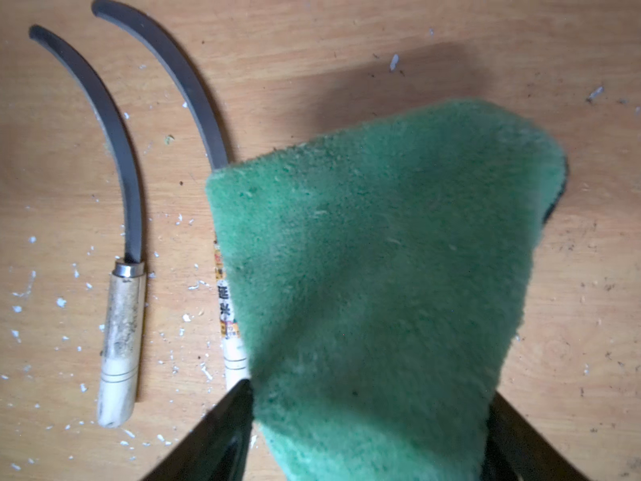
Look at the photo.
(1) If the picture were reflected across its vertical centre line, is the plain handle then to the right or left of the green fluffy rag? Answer in JSON.
Solution: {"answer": "right"}
(2) From the camera's view, which side of the plain handle faces away from the green fluffy rag, right or left, so a sideways reach there won't hit the green fluffy rag? Answer in JSON.
Solution: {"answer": "left"}
